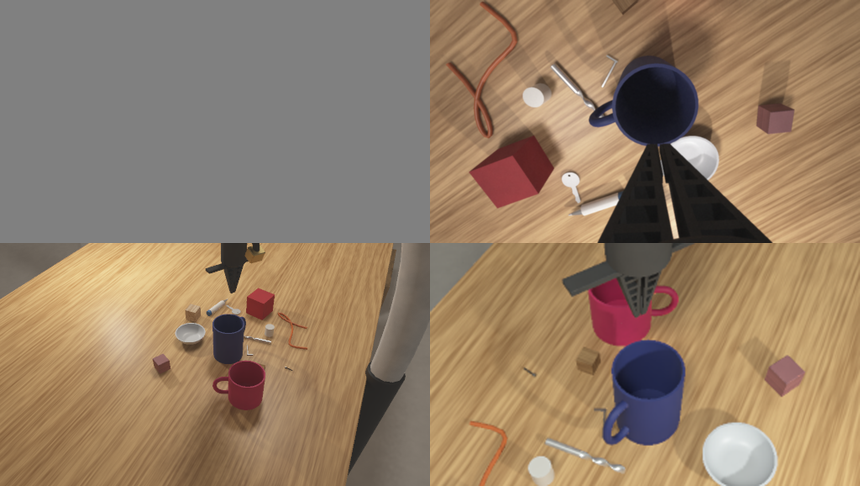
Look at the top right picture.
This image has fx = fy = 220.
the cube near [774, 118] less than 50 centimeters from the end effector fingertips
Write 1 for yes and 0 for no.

1

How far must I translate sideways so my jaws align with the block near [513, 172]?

Seen from the wrist camera, the block near [513, 172] is offset from the fingertips by 17 centimeters left.

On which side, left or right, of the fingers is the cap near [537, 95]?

Relative to the gripper, the cap near [537, 95] is on the left.

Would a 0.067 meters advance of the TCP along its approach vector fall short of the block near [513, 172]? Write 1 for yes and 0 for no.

1

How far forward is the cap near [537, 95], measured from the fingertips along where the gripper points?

The forward offset of the cap near [537, 95] from the gripper's fingertips along the gripper's axis is 17 centimeters.

